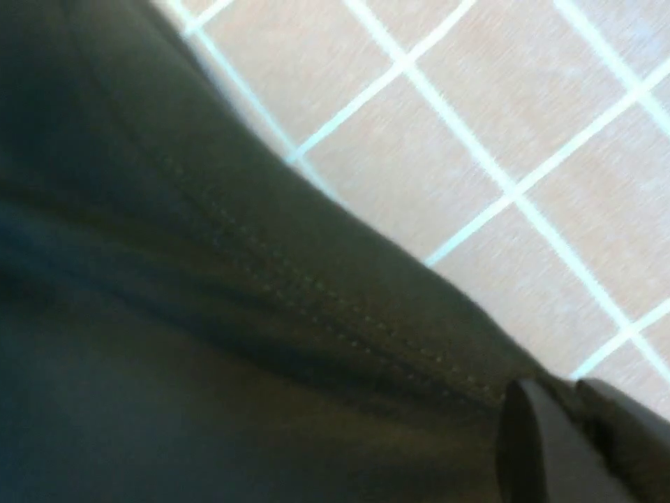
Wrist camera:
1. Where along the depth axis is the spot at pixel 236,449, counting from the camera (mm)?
Approximately 164 mm.
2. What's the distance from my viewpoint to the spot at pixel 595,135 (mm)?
Approximately 168 mm.
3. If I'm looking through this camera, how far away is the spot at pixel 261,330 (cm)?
Approximately 16.4 cm.
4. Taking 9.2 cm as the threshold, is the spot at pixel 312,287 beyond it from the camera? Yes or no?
Yes.
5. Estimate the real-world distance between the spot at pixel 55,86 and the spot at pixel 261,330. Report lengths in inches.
Approximately 3.4 in.
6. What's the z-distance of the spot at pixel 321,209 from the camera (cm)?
Approximately 17.3 cm.
